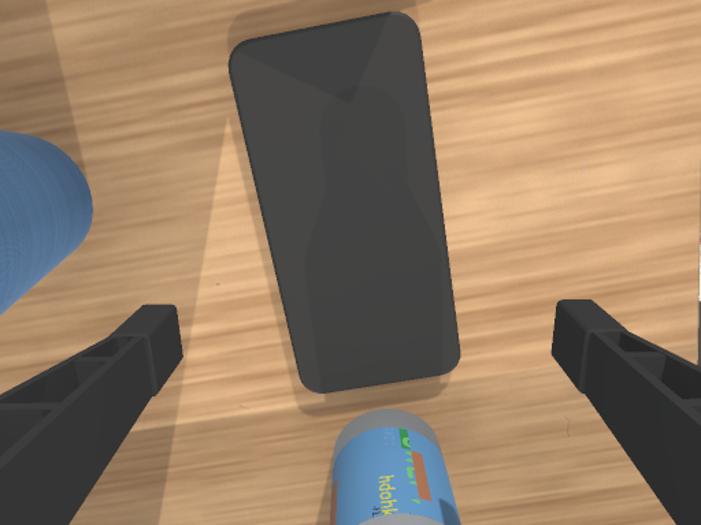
**Question:** Compute the norm of the vector from the phone near (351,198) to the spot at (323,47). A rough figure will do.
**Answer:** 6 cm

**Question:** How distant is the spot at (63,103) from the spot at (137,278)? A rough figure will do.
**Answer:** 8 cm

**Question:** the depth at the spot at (59,60)? A rough figure will do.
**Answer:** 20 cm

